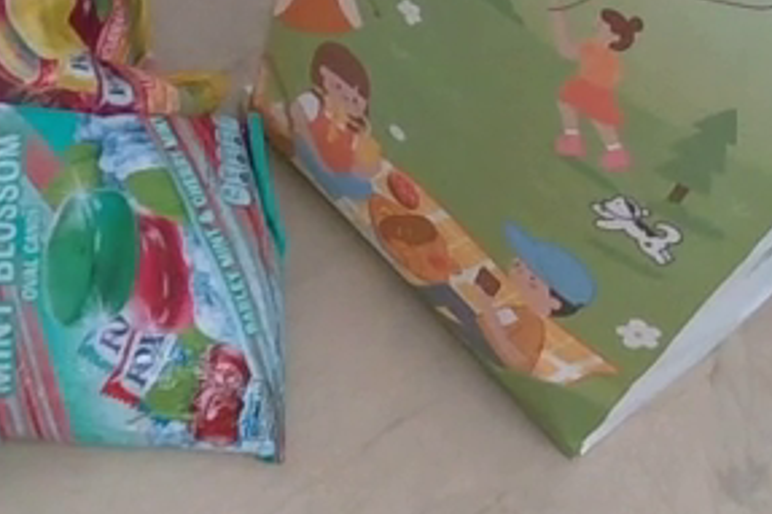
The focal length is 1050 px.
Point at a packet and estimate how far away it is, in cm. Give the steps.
Location: (73, 267)
Opposite edges: (53, 440), (58, 111)
Apparent size = sqrt((58 - 53)**2 + (440 - 111)**2) = 329 px
Physical size ~ 11.8 cm
Distance = focal length * physical size / apparent size = 1050 * 11.8 / 329 = 37.7 cm
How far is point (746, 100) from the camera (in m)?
0.26
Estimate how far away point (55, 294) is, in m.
0.34
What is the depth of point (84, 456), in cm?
35.7
